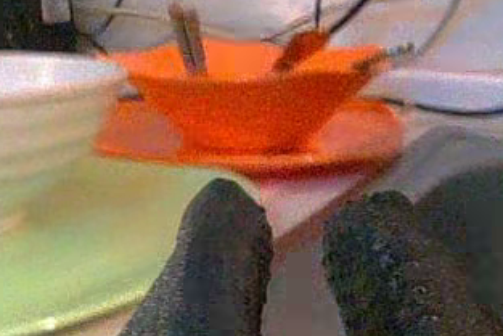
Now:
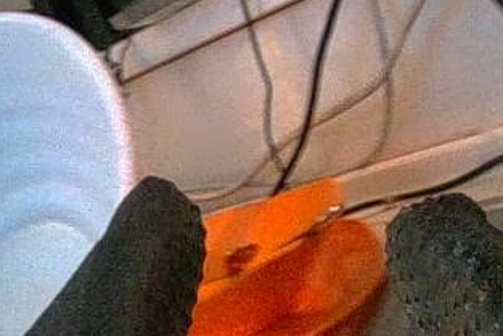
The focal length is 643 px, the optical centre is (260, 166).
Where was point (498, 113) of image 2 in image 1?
out of view
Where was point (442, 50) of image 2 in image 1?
out of view
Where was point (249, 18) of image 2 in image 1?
out of view
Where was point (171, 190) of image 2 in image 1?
on the gripper
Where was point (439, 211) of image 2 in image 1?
on the gripper
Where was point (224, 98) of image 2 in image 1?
out of view
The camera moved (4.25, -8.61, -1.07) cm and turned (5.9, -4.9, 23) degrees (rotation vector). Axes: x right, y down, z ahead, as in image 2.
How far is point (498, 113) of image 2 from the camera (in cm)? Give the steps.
Match in image 1: out of view, so can't triangulate
Depth ≈ 53.1 cm
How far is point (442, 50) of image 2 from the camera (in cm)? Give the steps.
Match in image 1: out of view, so can't triangulate
Depth ≈ 52.9 cm
